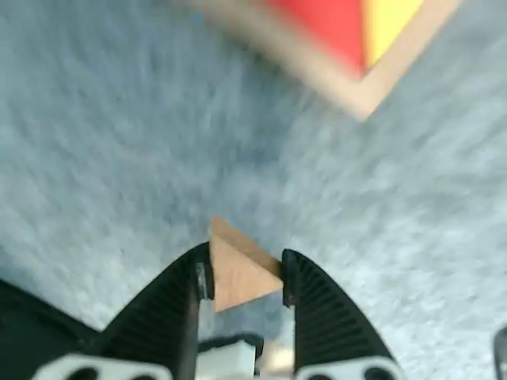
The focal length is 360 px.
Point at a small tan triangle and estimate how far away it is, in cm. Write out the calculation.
Location: (245, 271)
Edges: (212, 264), (277, 260)
Apparent span = √((277 − 212)² + (264 − 260)²) = 65 px
Real span ≈ 2.2 cm
Depth = focal length × real span ÷ apparent span = 360 × 2.2 ÷ 65 = 12.2 cm
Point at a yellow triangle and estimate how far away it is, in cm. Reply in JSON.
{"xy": [386, 17], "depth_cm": 10.7}
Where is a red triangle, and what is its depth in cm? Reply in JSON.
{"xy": [329, 20], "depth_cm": 10.7}
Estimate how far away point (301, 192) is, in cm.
14.8
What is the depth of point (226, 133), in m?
0.136
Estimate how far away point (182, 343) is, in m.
0.086
